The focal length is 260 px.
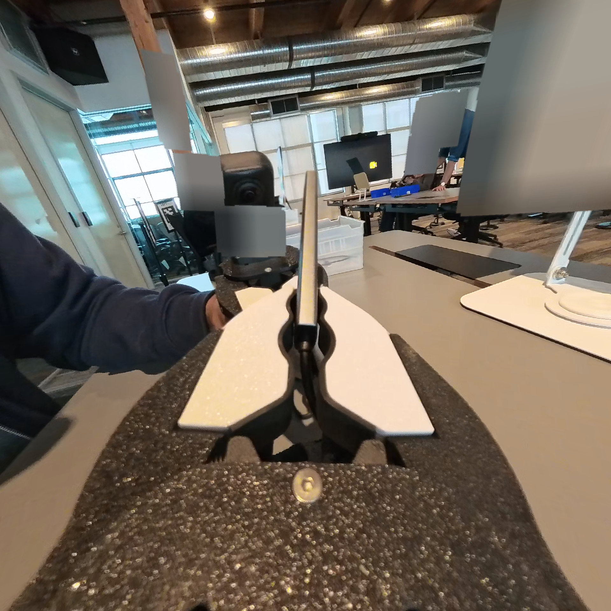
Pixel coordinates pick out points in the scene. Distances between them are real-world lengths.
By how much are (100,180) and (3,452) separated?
4447mm

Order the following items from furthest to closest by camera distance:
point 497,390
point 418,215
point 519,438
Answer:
point 418,215
point 497,390
point 519,438

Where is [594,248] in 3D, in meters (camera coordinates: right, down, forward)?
(2.713, -0.540, 2.408)

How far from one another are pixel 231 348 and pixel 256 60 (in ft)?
17.316

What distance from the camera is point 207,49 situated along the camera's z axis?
3618 millimetres

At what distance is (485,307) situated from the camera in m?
0.326

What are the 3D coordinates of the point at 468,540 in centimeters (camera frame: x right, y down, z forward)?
(2.8, 4.0, 4.4)

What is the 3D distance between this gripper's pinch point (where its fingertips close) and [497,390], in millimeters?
191

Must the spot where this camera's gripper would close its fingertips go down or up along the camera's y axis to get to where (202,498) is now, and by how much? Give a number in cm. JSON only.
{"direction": "down", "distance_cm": 4.4}

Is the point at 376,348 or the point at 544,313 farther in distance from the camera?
the point at 544,313

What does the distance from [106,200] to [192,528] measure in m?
4.623

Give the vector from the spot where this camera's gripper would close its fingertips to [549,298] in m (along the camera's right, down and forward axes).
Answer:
(0.294, 0.000, 0.165)

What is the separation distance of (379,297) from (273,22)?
5542 millimetres

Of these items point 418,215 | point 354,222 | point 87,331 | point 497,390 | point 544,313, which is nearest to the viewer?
point 497,390

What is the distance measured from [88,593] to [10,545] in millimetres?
243

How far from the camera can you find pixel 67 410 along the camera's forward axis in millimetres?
296

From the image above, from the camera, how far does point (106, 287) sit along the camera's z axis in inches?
13.67

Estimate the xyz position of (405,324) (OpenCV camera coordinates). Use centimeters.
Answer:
(13.0, 2.5, 33.3)

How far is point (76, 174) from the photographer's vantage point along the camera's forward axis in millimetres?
2994

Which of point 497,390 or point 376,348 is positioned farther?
point 497,390

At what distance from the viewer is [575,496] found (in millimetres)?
141

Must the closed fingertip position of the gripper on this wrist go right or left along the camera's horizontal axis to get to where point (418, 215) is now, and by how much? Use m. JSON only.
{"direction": "right", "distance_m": 1.548}

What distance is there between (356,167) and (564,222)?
2786 millimetres

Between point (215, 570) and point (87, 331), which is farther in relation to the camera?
point (87, 331)

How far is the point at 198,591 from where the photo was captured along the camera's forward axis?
0.038 meters

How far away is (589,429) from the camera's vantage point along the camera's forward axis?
172 millimetres

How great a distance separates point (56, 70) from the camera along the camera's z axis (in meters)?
2.919
